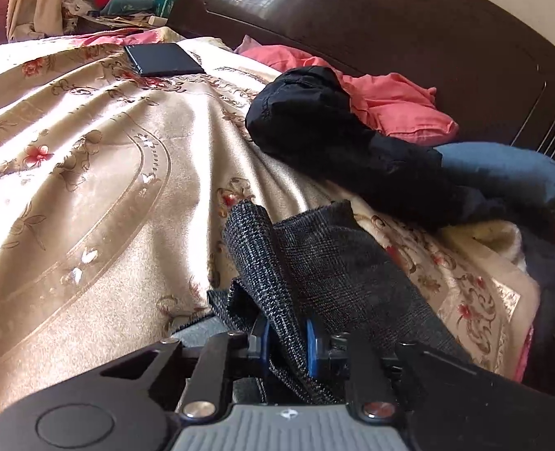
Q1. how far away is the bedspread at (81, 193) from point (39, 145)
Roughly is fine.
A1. about 10 centimeters

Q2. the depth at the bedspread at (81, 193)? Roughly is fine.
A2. about 22 centimeters

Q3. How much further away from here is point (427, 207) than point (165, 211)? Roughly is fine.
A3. about 14 centimeters

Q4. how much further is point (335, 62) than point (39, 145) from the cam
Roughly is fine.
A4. about 49 centimeters

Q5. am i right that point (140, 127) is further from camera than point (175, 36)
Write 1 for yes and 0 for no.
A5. 0

